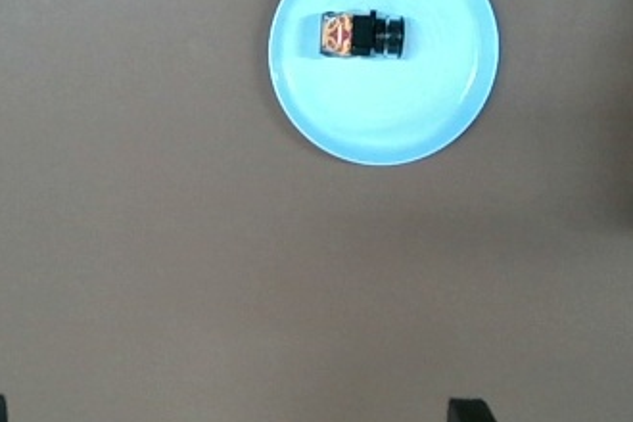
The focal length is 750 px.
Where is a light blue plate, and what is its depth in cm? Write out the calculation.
Pixel: (369, 110)
Edges: (269, 49), (497, 49)
Size in pixels = 497 − 269 = 228 px
Real size ≈ 18.6 cm
Distance from the camera = focal length × real size ÷ size in pixels = 750 × 18.6 ÷ 228 = 61.2 cm
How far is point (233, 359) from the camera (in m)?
0.678
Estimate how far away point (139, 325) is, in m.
0.676
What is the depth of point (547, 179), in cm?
63.7
